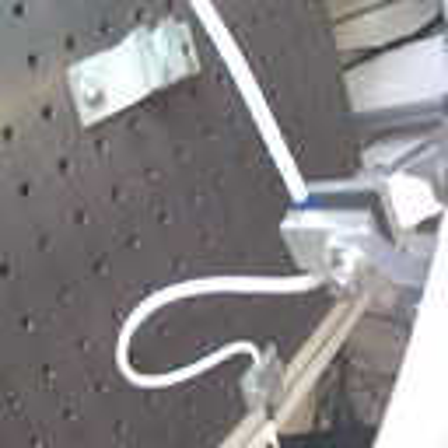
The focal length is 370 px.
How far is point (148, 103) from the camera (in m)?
0.23
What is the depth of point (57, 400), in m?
0.20
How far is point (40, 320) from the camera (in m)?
0.19
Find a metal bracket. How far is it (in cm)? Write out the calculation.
Pixel: (148, 64)
Edge pixels: (120, 44), (144, 94)
Apparent size = √((144 - 120)² + (94 - 44)²) = 55 px
Actual size ≈ 3.2 cm
Distance from the camera = focal length · actual size / apparent size = 370 · 3.2 / 55 = 21.5 cm
